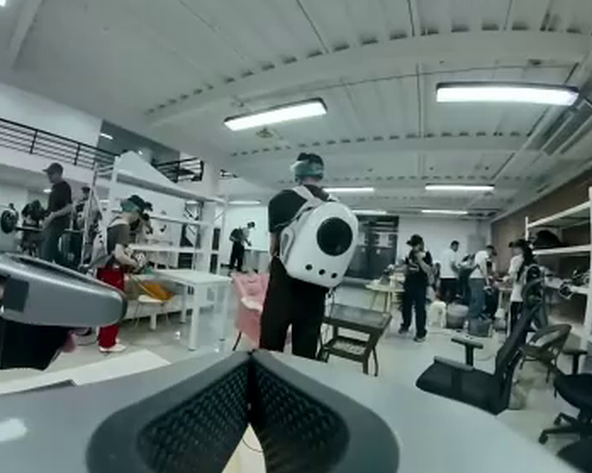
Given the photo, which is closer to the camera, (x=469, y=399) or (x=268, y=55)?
(x=469, y=399)

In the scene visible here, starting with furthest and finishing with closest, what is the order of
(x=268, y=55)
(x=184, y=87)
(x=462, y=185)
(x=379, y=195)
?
(x=379, y=195) > (x=462, y=185) > (x=184, y=87) > (x=268, y=55)

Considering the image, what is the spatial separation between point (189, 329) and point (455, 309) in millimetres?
4664

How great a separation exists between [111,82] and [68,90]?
26.04 inches

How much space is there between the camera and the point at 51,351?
0.419 ft

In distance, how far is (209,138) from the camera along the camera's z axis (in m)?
4.137

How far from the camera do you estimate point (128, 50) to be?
6.048ft

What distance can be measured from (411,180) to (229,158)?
3926 millimetres

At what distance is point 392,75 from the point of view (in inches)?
91.25

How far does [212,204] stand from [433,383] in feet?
13.150

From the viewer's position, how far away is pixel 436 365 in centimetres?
174.0

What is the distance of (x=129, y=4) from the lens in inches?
52.14

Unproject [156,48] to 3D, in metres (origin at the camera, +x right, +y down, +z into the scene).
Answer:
(-1.278, -1.837, 1.899)

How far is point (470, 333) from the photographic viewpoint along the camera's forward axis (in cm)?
403.2

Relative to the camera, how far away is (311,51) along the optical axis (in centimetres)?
206.5

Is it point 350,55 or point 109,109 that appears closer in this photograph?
point 350,55

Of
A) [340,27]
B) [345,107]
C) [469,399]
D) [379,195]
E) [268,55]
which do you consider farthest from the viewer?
[379,195]

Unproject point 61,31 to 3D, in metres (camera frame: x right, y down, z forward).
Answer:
(-2.081, -1.940, 1.367)

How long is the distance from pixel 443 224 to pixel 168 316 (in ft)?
19.944

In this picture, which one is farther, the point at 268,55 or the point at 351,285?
the point at 351,285

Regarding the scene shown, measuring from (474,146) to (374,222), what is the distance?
10.024 feet

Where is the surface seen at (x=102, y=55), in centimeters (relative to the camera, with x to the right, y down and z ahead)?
(-191.9, -190.0, 183.6)

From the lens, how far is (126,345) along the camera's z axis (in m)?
2.281
